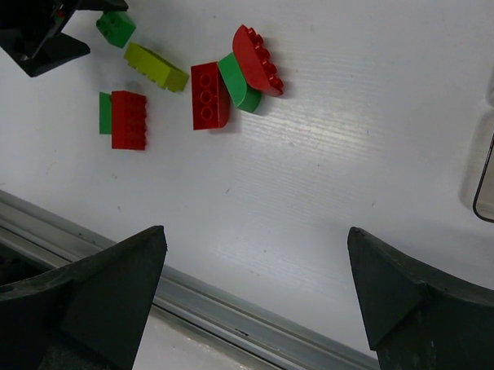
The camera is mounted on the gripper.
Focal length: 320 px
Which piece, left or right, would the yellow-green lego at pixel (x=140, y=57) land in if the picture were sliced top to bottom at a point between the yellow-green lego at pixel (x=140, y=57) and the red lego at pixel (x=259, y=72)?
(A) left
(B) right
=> A
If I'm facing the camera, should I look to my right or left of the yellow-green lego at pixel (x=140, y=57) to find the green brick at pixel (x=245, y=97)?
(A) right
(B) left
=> B
